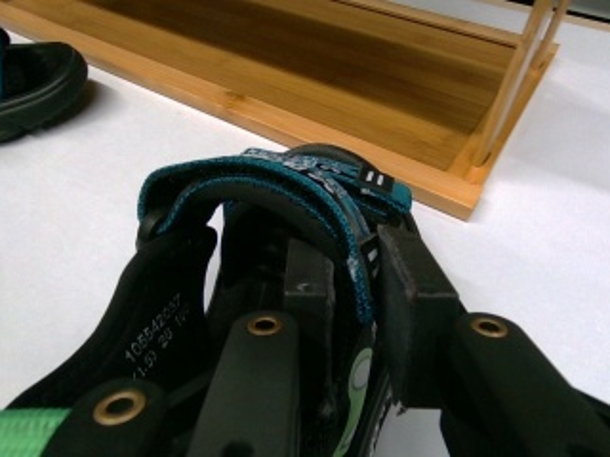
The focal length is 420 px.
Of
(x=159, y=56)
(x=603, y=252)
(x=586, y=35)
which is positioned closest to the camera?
(x=603, y=252)

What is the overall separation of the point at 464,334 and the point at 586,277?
0.16 metres

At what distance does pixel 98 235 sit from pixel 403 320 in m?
0.18

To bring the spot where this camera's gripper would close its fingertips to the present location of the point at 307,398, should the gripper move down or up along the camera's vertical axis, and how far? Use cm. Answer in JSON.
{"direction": "down", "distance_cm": 2.2}

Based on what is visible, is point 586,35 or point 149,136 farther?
point 586,35

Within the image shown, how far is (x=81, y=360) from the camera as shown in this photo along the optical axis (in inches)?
3.15

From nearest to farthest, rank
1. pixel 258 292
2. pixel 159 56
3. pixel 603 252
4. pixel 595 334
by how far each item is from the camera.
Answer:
pixel 258 292, pixel 595 334, pixel 603 252, pixel 159 56

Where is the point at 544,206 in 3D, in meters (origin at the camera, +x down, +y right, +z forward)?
(-0.012, 0.128, 0.218)

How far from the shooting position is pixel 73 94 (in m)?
0.26

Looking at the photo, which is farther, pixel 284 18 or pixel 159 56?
pixel 284 18

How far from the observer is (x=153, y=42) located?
1.085 ft

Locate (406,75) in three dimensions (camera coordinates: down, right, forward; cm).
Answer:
(-11.1, 7.4, 29.9)

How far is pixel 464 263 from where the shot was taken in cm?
19.3

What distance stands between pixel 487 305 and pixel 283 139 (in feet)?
0.47

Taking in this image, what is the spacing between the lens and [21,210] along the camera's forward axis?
214mm

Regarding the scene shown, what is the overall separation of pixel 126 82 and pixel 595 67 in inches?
14.02

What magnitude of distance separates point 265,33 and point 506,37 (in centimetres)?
19.8

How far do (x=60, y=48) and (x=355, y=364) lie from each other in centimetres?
28.5

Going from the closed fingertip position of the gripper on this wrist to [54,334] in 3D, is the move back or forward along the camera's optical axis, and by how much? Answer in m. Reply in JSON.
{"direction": "forward", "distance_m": 0.056}

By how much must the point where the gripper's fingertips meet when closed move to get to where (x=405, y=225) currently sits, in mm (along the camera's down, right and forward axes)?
(-9, 20, 14)

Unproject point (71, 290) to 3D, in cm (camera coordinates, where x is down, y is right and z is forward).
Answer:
(2.7, -10.3, 18.2)

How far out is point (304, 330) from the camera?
0.07 m

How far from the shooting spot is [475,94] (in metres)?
0.28

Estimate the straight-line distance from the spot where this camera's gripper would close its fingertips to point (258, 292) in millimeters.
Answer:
31

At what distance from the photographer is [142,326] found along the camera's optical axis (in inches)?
3.51

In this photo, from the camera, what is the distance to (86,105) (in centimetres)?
27.9

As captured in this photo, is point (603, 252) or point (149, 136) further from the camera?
point (149, 136)
